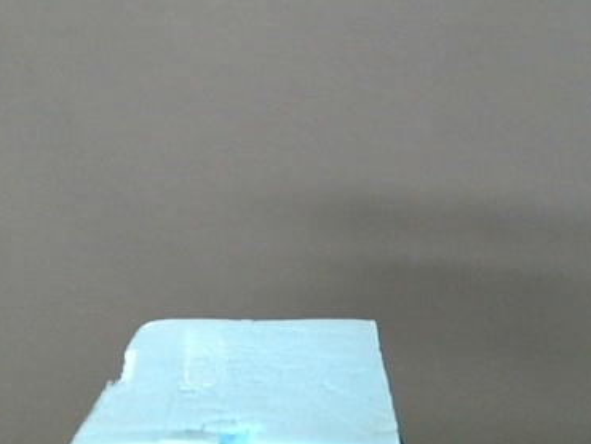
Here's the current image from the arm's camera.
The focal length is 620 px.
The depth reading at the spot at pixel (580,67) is 50 cm.
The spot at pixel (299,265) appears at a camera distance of 55 cm.
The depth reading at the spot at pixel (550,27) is 49 cm.
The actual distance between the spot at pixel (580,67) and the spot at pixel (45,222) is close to 47 cm.
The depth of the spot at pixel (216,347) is 15 cm.
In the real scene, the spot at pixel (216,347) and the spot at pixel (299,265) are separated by 41 cm, point to point.
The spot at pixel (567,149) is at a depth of 52 cm.
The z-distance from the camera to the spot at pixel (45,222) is 55 cm.
